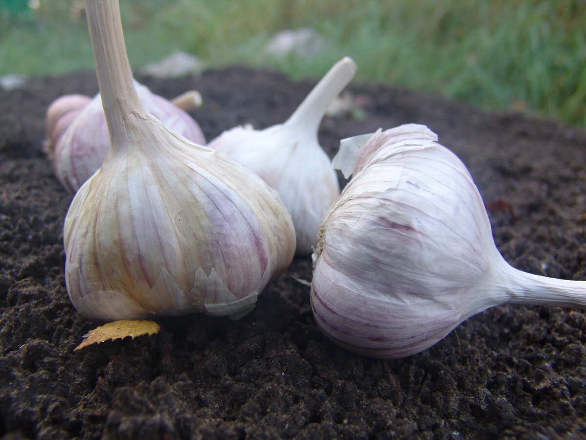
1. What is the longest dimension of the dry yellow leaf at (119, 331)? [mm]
Approx. 21 millimeters.
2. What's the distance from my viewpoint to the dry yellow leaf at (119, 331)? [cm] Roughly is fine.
Approx. 12 centimeters.
